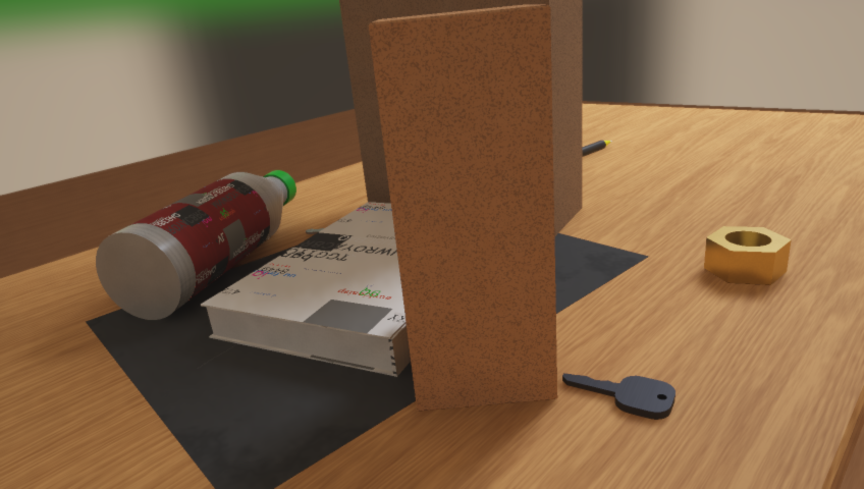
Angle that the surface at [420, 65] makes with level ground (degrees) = 90
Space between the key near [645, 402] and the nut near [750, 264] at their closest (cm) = 11.5
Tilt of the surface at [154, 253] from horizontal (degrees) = 90
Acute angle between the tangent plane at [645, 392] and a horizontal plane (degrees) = 0
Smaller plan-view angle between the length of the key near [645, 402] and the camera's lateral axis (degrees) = 31
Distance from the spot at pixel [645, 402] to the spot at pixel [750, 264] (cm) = 13.8
